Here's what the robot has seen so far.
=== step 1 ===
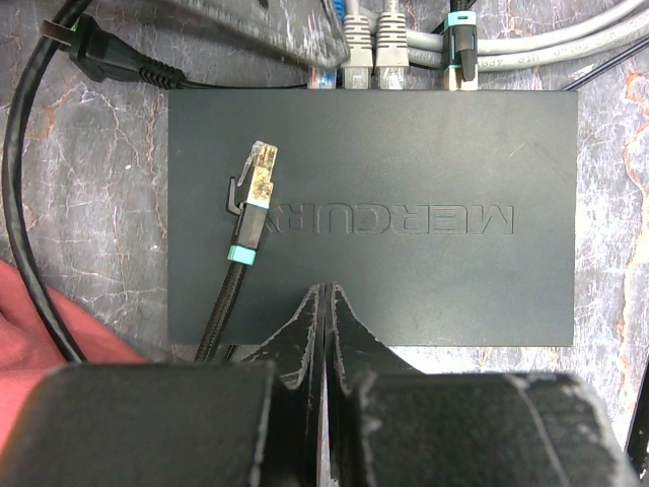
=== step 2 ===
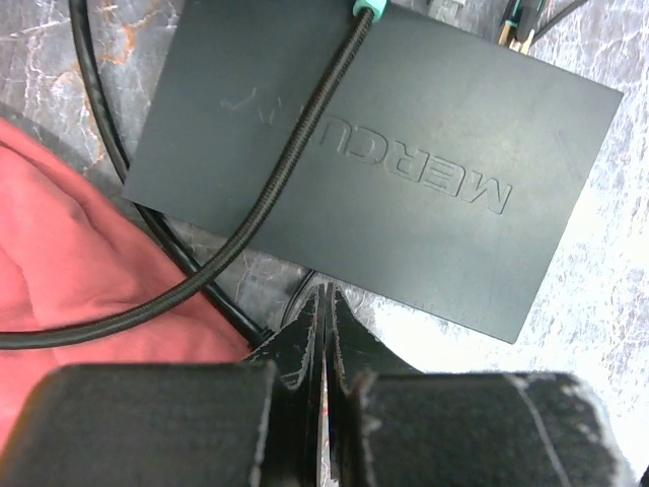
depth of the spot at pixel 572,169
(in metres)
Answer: 0.145 m
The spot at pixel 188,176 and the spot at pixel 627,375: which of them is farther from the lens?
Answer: the spot at pixel 627,375
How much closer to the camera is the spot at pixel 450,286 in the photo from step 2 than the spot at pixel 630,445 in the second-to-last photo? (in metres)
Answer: 0.027 m
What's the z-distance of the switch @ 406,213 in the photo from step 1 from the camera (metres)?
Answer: 0.152 m
